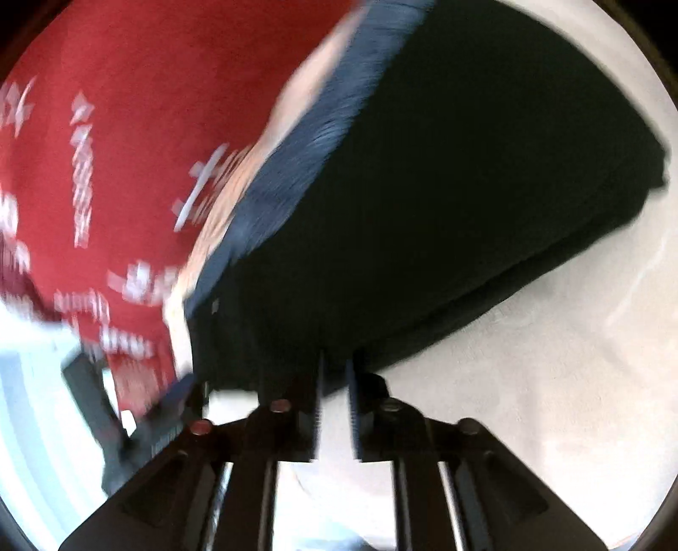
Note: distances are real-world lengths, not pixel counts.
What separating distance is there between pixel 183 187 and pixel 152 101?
0.13 metres

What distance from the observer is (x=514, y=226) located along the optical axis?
0.273 feet

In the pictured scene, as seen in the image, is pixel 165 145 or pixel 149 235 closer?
pixel 165 145

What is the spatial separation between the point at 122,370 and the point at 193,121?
162.2 cm

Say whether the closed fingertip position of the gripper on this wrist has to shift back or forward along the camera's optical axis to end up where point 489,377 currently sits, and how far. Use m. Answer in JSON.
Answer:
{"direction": "back", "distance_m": 0.025}

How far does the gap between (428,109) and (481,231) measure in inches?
2.54

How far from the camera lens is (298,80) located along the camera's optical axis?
0.18 meters

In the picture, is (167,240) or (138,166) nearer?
(138,166)

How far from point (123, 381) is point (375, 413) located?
1.74 m

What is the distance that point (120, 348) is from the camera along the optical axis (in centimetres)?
111.5

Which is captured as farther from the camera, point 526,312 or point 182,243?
point 182,243

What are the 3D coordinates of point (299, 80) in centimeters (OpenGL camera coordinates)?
(-3.0, 18.7, -17.6)

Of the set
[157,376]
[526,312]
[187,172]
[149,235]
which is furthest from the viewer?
[157,376]

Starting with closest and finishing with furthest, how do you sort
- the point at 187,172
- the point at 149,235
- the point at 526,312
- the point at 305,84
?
the point at 526,312 < the point at 305,84 < the point at 187,172 < the point at 149,235

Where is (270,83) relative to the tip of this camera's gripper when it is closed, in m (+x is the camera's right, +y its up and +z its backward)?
(-0.057, 0.220, -0.045)

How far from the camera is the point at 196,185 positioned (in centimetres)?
26.1

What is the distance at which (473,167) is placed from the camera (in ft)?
0.29

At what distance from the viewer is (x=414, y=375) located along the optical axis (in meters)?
0.13

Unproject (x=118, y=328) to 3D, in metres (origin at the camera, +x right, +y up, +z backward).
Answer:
(-0.938, -0.175, -0.834)

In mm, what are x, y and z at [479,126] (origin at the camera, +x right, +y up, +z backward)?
(63, 70, -83)

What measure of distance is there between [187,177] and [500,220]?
300 mm

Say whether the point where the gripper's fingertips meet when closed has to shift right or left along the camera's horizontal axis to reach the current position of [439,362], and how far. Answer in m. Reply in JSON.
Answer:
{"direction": "right", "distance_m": 0.054}

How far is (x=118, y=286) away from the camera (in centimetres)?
46.4

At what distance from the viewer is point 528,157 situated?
7.2 cm

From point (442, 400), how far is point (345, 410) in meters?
0.07

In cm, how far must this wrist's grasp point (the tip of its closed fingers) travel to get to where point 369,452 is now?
6.5

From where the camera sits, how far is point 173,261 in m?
0.43
